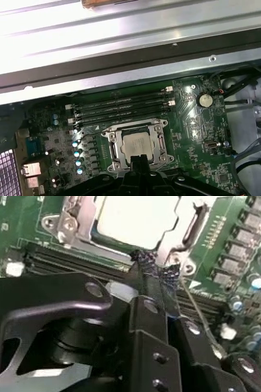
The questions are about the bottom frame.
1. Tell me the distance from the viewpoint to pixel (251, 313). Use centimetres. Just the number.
27.2
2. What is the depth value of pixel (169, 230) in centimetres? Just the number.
23.2
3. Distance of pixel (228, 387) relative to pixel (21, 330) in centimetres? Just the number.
5.3
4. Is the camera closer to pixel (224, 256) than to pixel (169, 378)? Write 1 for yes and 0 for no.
0
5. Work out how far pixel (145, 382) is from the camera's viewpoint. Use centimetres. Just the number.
8.1
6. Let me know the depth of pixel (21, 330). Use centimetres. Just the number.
9.1
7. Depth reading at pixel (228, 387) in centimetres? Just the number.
9.4
